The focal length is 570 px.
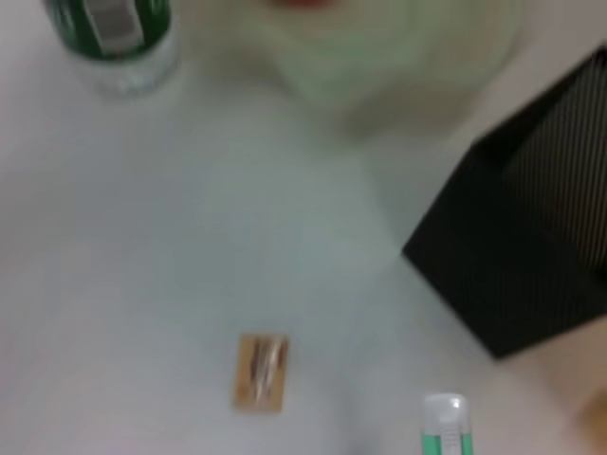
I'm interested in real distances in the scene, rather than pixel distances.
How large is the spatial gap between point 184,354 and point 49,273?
7.7 centimetres

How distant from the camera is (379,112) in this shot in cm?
32.2

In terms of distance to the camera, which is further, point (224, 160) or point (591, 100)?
point (224, 160)

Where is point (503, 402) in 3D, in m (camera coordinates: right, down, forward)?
(0.092, 0.082, 0.275)

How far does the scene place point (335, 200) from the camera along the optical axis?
303 mm

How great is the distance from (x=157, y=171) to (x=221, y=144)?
0.036 meters

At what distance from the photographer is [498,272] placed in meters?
0.231

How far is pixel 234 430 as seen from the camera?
263mm

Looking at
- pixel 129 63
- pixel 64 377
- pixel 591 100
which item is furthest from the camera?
pixel 129 63

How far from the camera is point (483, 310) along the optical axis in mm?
264

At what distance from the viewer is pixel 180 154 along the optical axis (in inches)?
12.05

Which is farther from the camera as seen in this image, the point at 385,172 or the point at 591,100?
the point at 385,172

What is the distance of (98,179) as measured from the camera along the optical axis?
0.980ft

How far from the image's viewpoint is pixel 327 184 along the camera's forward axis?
30.6 cm

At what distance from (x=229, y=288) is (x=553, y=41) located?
0.240 meters

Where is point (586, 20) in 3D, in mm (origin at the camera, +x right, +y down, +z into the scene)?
(168, -127, 351)

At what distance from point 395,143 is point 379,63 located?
0.049 metres

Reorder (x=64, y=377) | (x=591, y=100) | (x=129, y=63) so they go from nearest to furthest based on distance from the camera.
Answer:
(x=591, y=100) < (x=64, y=377) < (x=129, y=63)

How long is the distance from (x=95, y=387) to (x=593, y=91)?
24.5cm

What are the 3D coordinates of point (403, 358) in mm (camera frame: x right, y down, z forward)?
(45, 63, 278)

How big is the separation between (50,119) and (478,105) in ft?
0.769

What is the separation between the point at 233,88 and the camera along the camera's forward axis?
32.1 cm
